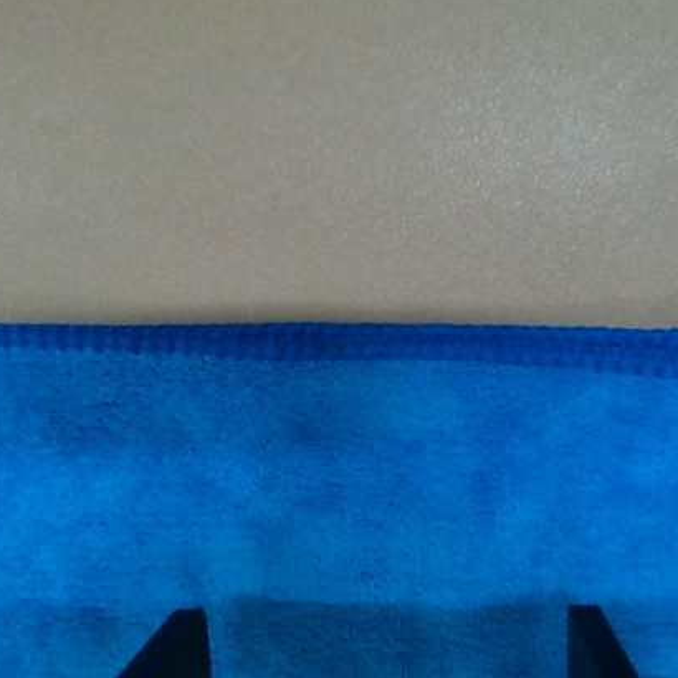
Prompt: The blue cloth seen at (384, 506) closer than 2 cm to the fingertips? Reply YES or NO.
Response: NO

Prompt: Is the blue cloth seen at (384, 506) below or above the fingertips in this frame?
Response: above

